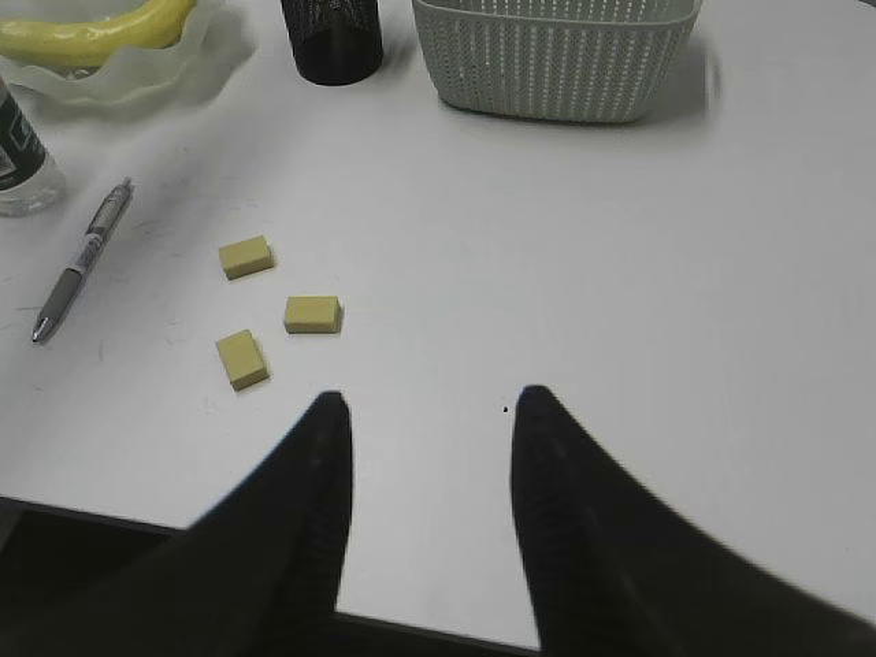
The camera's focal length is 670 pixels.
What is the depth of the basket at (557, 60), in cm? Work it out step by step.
Actual span ≈ 17.4 cm
Opposite edges: (426, 61), (675, 61)
Apparent span = 675 - 426 = 249 px
Depth = focal length × actual span / apparent span = 670 × 17.4 / 249 = 46.8 cm
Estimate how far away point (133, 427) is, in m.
0.374
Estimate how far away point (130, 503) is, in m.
0.348
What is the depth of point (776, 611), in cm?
6.1
